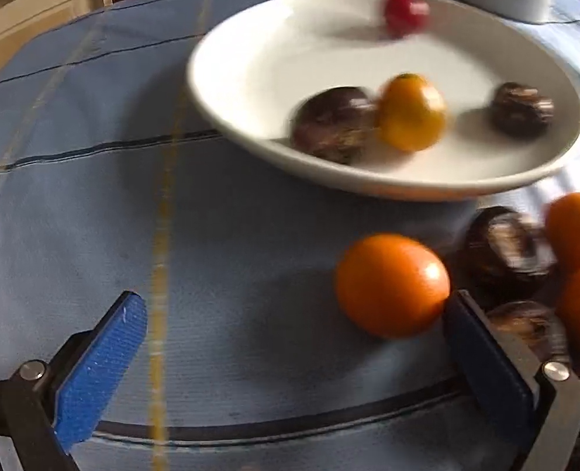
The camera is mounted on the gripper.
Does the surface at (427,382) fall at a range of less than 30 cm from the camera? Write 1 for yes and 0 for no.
1
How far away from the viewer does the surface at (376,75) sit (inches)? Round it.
Roughly 9 in.
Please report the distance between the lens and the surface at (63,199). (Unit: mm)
Roughly 185 mm.
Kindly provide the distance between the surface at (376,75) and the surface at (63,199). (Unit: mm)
Roughly 221 mm.
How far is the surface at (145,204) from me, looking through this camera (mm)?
Roughly 178 mm.
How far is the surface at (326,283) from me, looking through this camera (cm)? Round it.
Roughly 15 cm.
